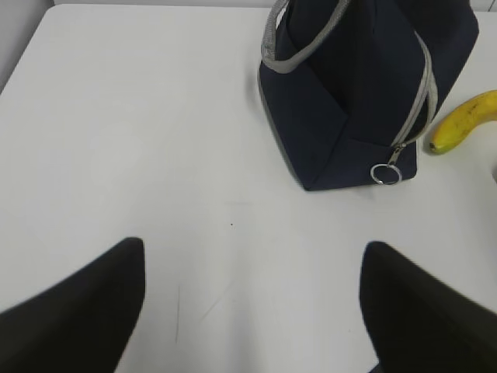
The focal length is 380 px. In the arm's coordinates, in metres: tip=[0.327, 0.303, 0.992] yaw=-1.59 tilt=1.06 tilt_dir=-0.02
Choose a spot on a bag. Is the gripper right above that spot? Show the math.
Bag: at (358, 74)
Where the gripper would land: below the picture
Offset right in the picture ≈ 0.093 m
Offset up in the picture ≈ 0.233 m
Picture right, in the arm's axes = (cos(yaw), sin(yaw)) = (cos(-1.59), sin(-1.59)) = (-0.019, -1.000)
Picture up, in the arm's axes = (-sin(yaw), cos(yaw)) = (1.000, -0.019)
Move = offset right × picture right + offset up × picture up = 0.093 × (-0.019, -1.000) + 0.233 × (1.000, -0.019) = (0.231, -0.097) m
Target = tip + move = (0.327, 0.303) + (0.231, -0.097) = (0.558, 0.206) m
Length of the move = √(0.231² + (-0.097)²) = 0.251 m
Lined up (within 0.02 m)? 0.251 ≥ 0.02, so no
